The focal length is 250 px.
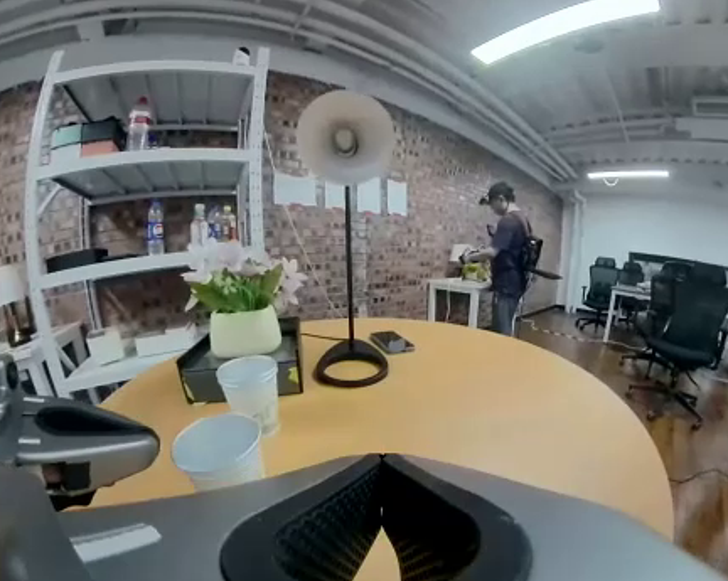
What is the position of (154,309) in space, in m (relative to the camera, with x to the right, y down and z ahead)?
(-1.249, 0.070, 1.296)

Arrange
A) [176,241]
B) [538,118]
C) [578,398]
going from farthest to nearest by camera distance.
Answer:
[538,118], [176,241], [578,398]

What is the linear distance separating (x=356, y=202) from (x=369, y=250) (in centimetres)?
37.9

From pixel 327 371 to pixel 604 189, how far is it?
5146 mm

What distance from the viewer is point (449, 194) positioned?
2.461 metres

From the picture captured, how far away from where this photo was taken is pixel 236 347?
388 millimetres

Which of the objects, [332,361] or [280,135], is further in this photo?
[280,135]

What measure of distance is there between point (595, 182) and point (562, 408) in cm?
499.4

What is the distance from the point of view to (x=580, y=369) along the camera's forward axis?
16.62 inches

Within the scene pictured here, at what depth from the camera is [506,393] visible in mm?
365

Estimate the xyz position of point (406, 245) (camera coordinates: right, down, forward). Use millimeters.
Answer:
(377, -409, 2246)

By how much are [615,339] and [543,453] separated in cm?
405.2

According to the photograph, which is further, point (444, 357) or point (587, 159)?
point (587, 159)

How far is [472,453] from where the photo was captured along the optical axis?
23.8 cm

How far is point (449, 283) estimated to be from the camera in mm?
2226

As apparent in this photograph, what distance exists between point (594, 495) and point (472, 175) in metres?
3.075

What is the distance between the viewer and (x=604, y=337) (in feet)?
8.089

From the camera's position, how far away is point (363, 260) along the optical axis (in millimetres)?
2028

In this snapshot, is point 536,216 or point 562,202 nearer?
point 536,216

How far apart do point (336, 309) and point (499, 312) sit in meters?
1.323

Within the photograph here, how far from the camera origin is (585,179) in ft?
10.887

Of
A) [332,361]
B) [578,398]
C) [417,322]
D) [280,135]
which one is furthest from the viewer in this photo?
[280,135]

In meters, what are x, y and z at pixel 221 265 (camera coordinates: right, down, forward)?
(-0.213, -0.042, 0.361)
